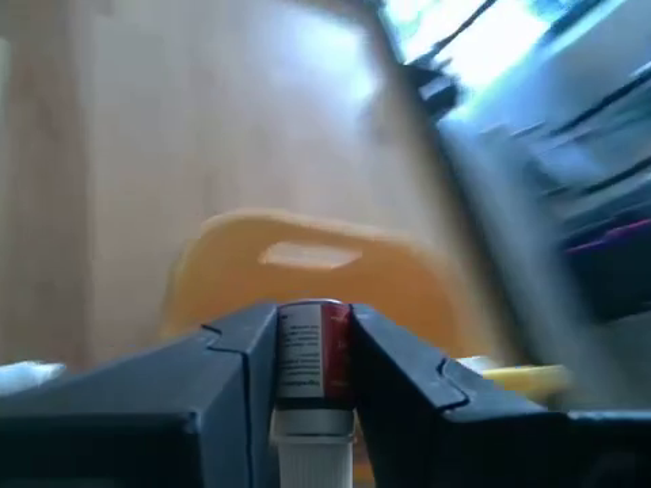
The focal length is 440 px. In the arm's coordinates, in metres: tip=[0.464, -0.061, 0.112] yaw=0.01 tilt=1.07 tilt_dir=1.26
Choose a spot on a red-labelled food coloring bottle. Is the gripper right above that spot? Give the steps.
Red-labelled food coloring bottle: at (301, 355)
Going straight down, the gripper lands at: (162, 420)
Offset right in the image ≈ -0.010 m, after correcting for the viewing angle (in raw pixels, the point is right of the landing spot)
Offset up in the image ≈ -0.014 m, after correcting for the viewing angle (in raw pixels, the point is above the landing spot)
Image right, in the arm's axes = (cos(yaw), sin(yaw)) = (cos(0.01), sin(0.01)) = (1.000, 0.010)
Image up, in the arm's axes = (-sin(yaw), cos(yaw)) = (-0.010, 1.000)
Move = offset right · image right + offset up · image up = -0.010 · (1.000, 0.010) + (-0.014) · (-0.010, 1.000) = (-0.010, -0.014) m
Goal = tip + move = (0.464, -0.061) + (-0.010, -0.014) = (0.454, -0.075) m
Distance to move = √((-0.010)² + (-0.014)²) = 0.017 m
Lined up (within 0.02 m)? 0.017 < 0.02, so yes
